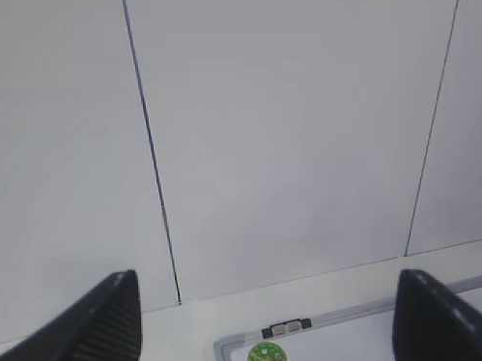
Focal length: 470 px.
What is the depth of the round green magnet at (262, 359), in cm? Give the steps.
Actual span ≈ 5.4 cm
Opposite edges: (247, 359), (286, 359)
Span in the image = 286 − 247 = 39 px
Depth = focal length × actual span / span in the image = 470 × 5.4 / 39 = 65.1 cm
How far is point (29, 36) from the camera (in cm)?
49.0
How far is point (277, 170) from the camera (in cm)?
66.5
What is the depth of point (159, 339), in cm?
71.0
